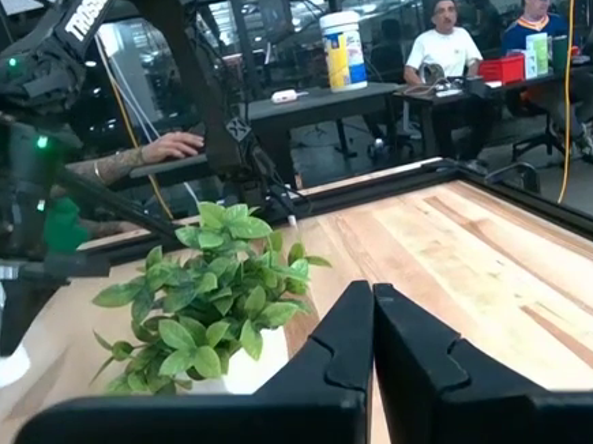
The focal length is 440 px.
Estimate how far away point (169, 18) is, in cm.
57.5
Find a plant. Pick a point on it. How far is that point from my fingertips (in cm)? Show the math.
Where the fingertips would meet: pixel (378, 299), depth ≈ 10.9 cm
Plant: pixel (205, 301), depth ≈ 28.9 cm
Ahead = object depth - fingertip depth = 28.9 - 10.9 = 18.0 cm
Right of the fingertips ≈ -9.6 cm
Down from the fingertips ≈ 3.2 cm
Total distance = sqrt(ahead^2 + right^2 + down^2) = sqrt(18.0^2 + (-9.6)^2 + 3.2^2) = 20.6 cm
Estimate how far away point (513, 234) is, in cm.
54.4
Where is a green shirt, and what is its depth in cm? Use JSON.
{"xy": [64, 234], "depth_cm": 144.2}
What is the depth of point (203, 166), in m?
1.224
